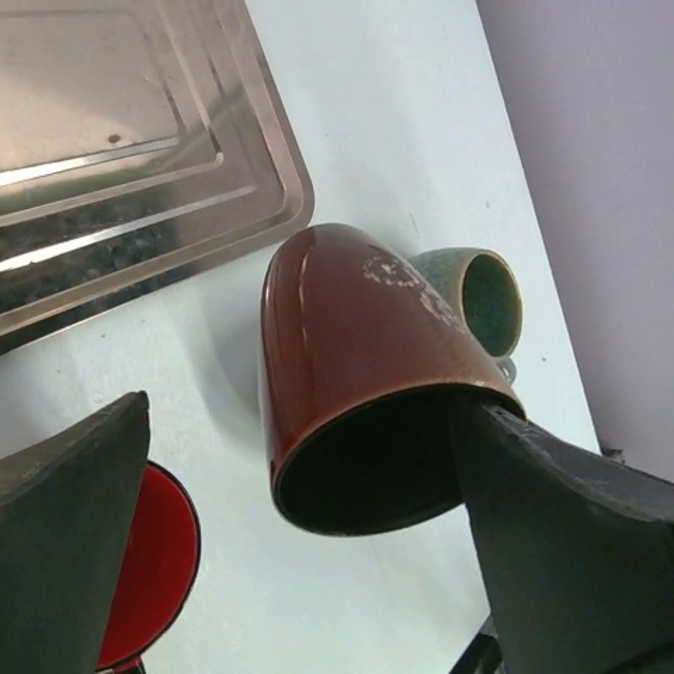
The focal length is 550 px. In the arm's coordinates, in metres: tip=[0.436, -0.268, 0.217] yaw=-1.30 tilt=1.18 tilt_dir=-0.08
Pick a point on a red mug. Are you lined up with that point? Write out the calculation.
Red mug: pixel (159, 567)
Spot straight below the gripper: (300, 406)
Offset right in the picture ≈ 0.029 m (measured in the arm's xy plane; from this camera angle, the point appears left of the landing spot)
Offset up in the picture ≈ -0.072 m
Picture right, in the arm's axes = (cos(yaw), sin(yaw)) = (cos(-1.30), sin(-1.30)) = (0.267, -0.964)
Picture up, in the arm's axes = (-sin(yaw), cos(yaw)) = (0.964, 0.267)
Move = offset right × picture right + offset up × picture up = 0.029 × (0.267, -0.964) + (-0.072) × (0.964, 0.267) = (-0.062, -0.047) m
Goal = tip + move = (0.436, -0.268) + (-0.062, -0.047) = (0.374, -0.315) m
Distance to move = √((-0.062)² + (-0.047)²) = 0.078 m
Lined up (within 0.02 m)? 0.078 ≥ 0.02, so no
